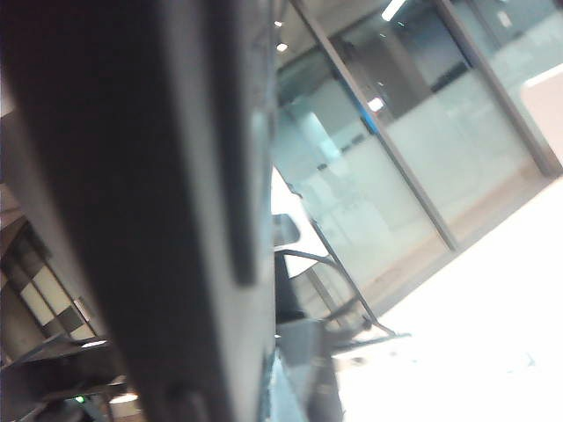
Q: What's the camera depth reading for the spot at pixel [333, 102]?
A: 11.2 ft
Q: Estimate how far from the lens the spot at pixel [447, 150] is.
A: 11.0 ft
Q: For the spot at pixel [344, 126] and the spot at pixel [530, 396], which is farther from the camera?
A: The spot at pixel [344, 126]
